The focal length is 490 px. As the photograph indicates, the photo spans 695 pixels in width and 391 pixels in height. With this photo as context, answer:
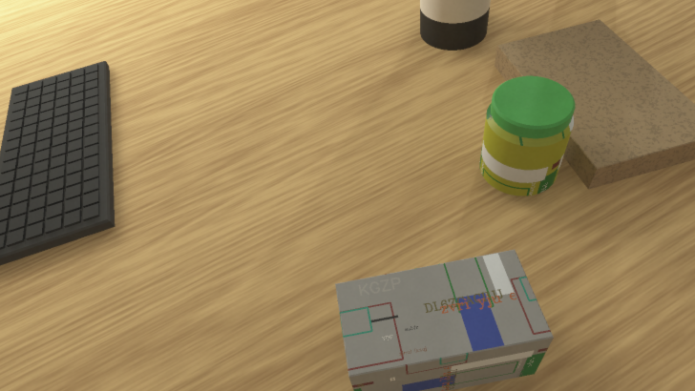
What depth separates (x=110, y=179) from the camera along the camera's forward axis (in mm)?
538

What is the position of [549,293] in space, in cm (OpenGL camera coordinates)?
(16.8, -8.1, -40.9)

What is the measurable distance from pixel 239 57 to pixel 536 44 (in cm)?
38.5

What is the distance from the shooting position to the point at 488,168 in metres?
0.465

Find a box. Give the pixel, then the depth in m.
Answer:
(613, 103), 0.490 m

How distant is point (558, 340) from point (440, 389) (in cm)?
10.2

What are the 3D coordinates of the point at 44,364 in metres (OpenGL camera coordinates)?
(-0.260, -0.145, -0.423)

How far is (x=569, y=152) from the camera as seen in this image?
0.480 meters

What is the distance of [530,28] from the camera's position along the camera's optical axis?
0.633 meters

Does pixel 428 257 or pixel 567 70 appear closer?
pixel 428 257

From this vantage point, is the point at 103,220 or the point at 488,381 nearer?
the point at 488,381

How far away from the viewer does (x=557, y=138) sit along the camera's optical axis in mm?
411

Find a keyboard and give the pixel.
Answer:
(52, 167)

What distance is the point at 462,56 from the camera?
0.613 metres

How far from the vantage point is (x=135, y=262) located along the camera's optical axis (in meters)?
0.477

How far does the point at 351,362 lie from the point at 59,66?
2.130ft

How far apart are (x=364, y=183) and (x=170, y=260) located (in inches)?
8.09

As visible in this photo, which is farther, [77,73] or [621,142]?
[77,73]

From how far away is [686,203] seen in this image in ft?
1.461
